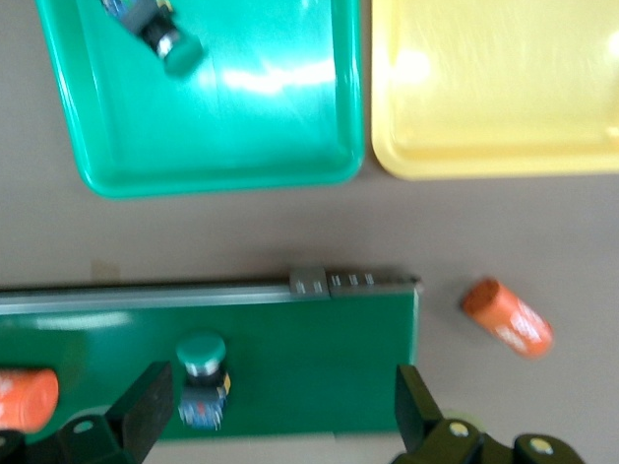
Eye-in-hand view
The range from the camera to the green button seen at (202, 377) is three hundred twenty-nine millimetres.
In the depth comparison of the point at (331, 34) and the point at (199, 276), the closer one is the point at (331, 34).
Straight-line distance, the green button seen at (202, 377) to the point at (504, 137): three hundred forty-nine millimetres.
By my estimate, the point at (229, 78) is three hundred thirty-six millimetres from the camera.
The photo places the point at (135, 49) at a depth of three hundred twenty-nine millimetres.
The real-world distance between the point at (135, 49) and the point at (331, 34) is approximately one hundred seventy millimetres.
